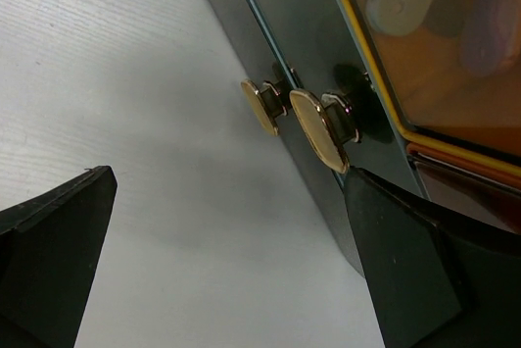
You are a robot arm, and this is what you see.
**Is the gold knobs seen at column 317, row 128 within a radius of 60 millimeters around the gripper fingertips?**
Yes

